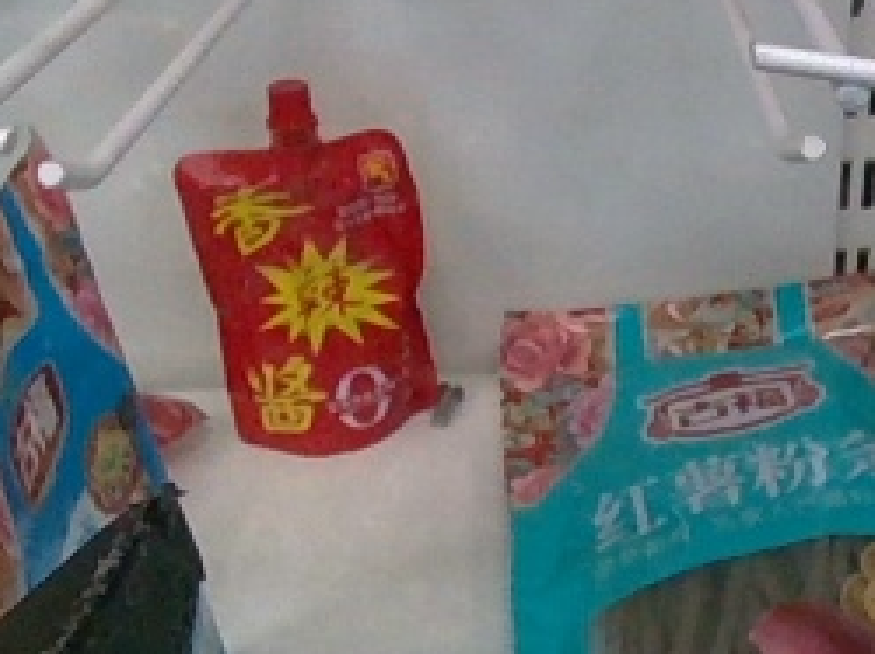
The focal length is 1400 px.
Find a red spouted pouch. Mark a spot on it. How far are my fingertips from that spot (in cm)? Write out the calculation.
Where the fingertips would meet: at (757, 558), depth ≈ 10.0 cm
Red spouted pouch: at (306, 225), depth ≈ 59.3 cm
Ahead = object depth - fingertip depth = 59.3 - 10.0 = 49.3 cm
Right of the fingertips ≈ -14.8 cm
Down from the fingertips ≈ -3.0 cm
Straight-line distance = sqrt(ahead^2 + right^2 + down^2) = sqrt(49.3^2 + (-14.8)^2 + (-3.0)^2) = 51.6 cm
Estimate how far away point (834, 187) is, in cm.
66.8
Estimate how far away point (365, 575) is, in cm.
57.0
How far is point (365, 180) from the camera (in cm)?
59.1
